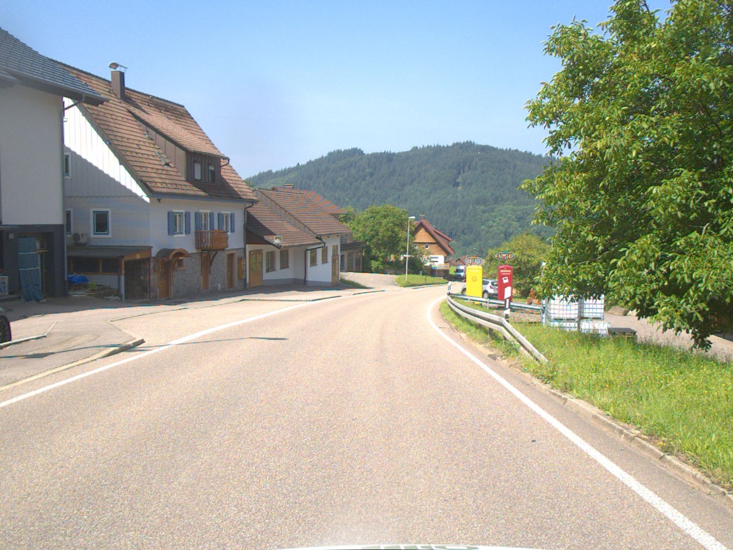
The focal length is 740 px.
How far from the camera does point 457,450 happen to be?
651cm

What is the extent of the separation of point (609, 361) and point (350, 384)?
3.77 m

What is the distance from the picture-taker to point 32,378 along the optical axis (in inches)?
398

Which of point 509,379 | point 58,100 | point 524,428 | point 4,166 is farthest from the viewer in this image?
point 58,100

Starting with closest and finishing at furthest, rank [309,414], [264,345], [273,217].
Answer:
[309,414], [264,345], [273,217]

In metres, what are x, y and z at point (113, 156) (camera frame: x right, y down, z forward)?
(-13.39, -5.97, 39.43)

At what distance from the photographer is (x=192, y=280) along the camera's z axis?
4450 centimetres

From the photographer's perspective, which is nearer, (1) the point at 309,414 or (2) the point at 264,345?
(1) the point at 309,414

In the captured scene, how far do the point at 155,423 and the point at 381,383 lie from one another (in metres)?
3.76

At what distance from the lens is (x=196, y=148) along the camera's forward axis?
44.0m

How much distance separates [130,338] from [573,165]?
9.46m

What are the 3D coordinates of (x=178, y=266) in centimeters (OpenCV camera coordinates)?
(-1073, -43, 4241)

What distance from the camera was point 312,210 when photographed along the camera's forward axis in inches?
2843

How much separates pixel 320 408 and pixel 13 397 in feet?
12.0

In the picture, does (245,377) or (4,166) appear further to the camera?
(4,166)

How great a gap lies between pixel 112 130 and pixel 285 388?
33129 millimetres

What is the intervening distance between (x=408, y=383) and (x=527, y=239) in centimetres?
6355

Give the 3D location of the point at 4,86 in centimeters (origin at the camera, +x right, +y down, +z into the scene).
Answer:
(-1424, -705, 2932)

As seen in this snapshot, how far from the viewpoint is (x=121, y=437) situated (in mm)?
6824

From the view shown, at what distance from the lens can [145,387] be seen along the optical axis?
9.61 metres

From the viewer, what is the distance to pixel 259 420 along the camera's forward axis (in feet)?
25.1

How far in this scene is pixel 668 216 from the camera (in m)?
11.5
